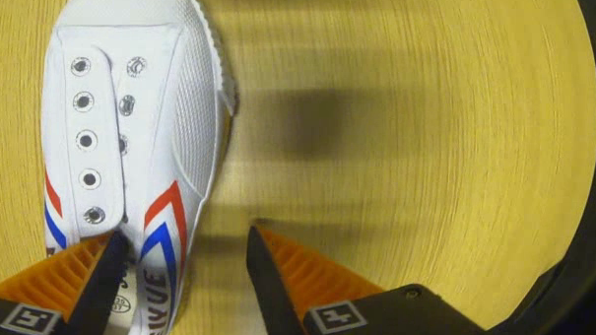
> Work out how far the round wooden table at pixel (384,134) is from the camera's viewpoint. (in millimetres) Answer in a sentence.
The camera is 192 millimetres from the round wooden table at pixel (384,134).
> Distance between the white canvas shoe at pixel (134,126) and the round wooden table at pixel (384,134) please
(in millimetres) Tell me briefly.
About 140 millimetres.
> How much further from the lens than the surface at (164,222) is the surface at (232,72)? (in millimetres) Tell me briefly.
38 millimetres farther.
